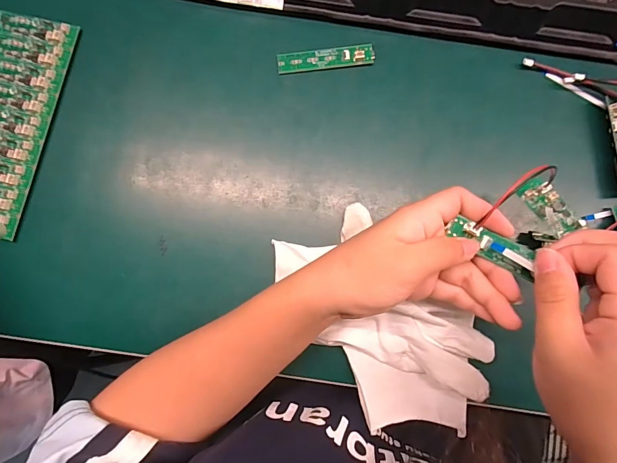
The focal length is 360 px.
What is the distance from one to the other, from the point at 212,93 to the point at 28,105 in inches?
6.25

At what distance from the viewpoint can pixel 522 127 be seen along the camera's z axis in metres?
0.306

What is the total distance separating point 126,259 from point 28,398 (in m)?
0.319

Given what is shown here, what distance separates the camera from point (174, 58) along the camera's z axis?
32.5 cm

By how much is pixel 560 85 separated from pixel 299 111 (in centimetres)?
22.6

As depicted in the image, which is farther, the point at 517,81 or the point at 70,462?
the point at 517,81

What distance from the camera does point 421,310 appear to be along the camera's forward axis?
0.270 metres

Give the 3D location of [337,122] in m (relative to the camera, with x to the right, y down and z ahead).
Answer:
(0.025, -0.095, 0.315)

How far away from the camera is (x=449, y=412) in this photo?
28.1 cm

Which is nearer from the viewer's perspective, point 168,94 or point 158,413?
point 158,413

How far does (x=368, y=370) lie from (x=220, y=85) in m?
0.273

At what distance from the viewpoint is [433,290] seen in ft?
0.796

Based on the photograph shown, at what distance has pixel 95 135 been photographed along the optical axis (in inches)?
12.45

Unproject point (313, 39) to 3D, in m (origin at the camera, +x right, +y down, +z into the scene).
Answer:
(0.004, -0.170, 0.322)

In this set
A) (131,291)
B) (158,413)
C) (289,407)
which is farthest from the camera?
(131,291)

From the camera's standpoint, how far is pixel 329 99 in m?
0.317

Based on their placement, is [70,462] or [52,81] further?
[52,81]

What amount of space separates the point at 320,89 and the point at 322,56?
0.029 metres

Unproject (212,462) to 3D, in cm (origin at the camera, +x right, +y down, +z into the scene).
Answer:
(-5.6, 13.5, 21.2)

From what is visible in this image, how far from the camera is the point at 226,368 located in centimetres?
23.5

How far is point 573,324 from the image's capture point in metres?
0.181

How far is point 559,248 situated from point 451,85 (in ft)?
0.575

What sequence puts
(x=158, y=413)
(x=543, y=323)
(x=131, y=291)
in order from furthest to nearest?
(x=131, y=291) > (x=158, y=413) > (x=543, y=323)
